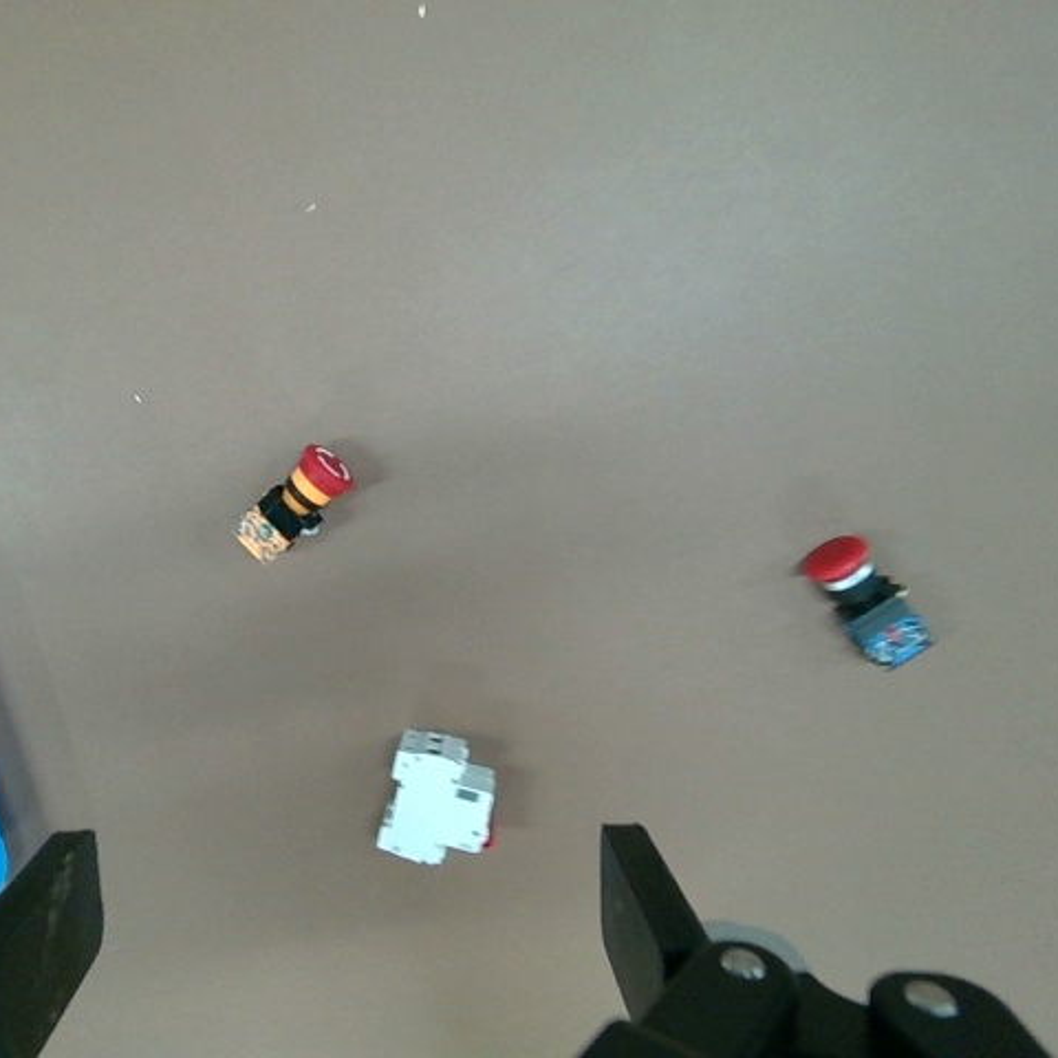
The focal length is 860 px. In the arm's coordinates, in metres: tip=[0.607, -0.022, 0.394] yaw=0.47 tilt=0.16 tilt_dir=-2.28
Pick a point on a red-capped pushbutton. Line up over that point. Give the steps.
Red-capped pushbutton: at (845, 556)
Going straight down, the gripper lands at: (476, 516)
Gap right in the picture ≈ 0.216 m
Gap up in the picture ≈ -0.018 m
Picture right, in the arm's axes = (cos(yaw), sin(yaw)) = (cos(0.47), sin(0.47)) = (0.892, 0.453)
Picture up, in the arm's axes = (-sin(yaw), cos(yaw)) = (-0.453, 0.892)
Move = gap right × picture right + gap up × picture up = 0.216 × (0.892, 0.453) + (-0.018) × (-0.453, 0.892) = (0.201, 0.082) m
Goal = tip + move = (0.607, -0.022) + (0.201, 0.082) = (0.808, 0.060) m
Length of the move = √(0.201² + 0.082²) = 0.217 m
Already lined up (within 0.02 m)? 0.217 ≥ 0.02, so no
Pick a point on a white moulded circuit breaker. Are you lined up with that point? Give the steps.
White moulded circuit breaker: at (441, 805)
Going straight down, the gripper lands at: (476, 516)
Gap right in the picture ≈ -0.021 m
Gap up in the picture ≈ -0.185 m
Picture right, in the arm's axes = (cos(yaw), sin(yaw)) = (cos(0.47), sin(0.47)) = (0.892, 0.453)
Picture up, in the arm's axes = (-sin(yaw), cos(yaw)) = (-0.453, 0.892)
Move = gap right × picture right + gap up × picture up = -0.021 × (0.892, 0.453) + (-0.185) × (-0.453, 0.892) = (0.065, -0.175) m
Goal = tip + move = (0.607, -0.022) + (0.065, -0.175) = (0.672, -0.197) m
Length of the move = √(0.065² + (-0.175)²) = 0.187 m
Lined up (within 0.02 m)? 0.187 ≥ 0.02, so no
